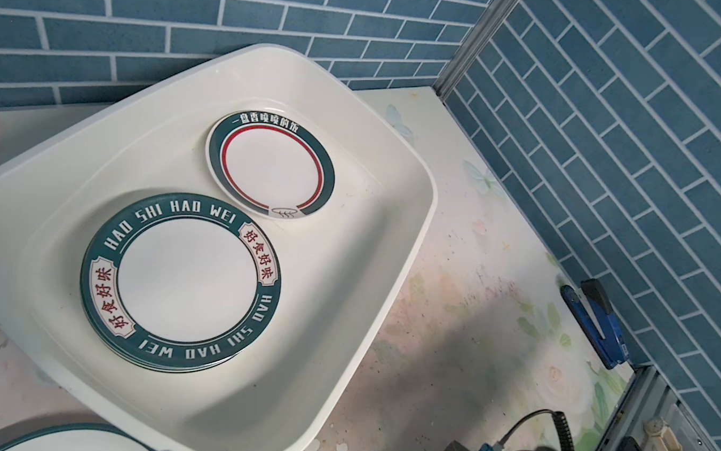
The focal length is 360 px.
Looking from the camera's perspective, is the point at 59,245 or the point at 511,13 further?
the point at 511,13

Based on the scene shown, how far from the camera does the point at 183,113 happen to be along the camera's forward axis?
432 mm

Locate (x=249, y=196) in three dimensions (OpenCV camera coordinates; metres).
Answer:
(-0.146, -0.032, 0.468)

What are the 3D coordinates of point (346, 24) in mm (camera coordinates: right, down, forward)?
(-25, -300, 609)

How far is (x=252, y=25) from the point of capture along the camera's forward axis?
514mm

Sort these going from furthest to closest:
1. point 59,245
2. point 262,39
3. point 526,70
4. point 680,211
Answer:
1. point 526,70
2. point 680,211
3. point 262,39
4. point 59,245

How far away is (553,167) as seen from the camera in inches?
31.05

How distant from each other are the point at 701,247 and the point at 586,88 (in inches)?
13.00

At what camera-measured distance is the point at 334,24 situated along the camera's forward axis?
0.59 metres

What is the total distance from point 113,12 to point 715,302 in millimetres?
984

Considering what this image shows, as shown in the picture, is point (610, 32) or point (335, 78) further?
point (610, 32)

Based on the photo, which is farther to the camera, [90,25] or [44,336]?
[90,25]

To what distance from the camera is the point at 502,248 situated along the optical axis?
27.10 inches

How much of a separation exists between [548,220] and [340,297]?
0.58 meters

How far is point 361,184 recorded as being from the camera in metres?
0.58

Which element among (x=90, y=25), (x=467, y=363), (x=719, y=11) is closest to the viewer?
(x=90, y=25)

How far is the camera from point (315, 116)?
22.42 inches

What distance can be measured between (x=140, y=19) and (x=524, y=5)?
70.3 centimetres

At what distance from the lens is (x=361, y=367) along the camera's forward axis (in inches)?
16.88

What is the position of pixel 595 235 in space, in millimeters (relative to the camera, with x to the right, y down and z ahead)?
(484, 24, 755)

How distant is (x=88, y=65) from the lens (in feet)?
1.42

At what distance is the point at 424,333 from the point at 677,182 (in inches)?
20.74

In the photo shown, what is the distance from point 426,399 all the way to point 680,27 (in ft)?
2.22
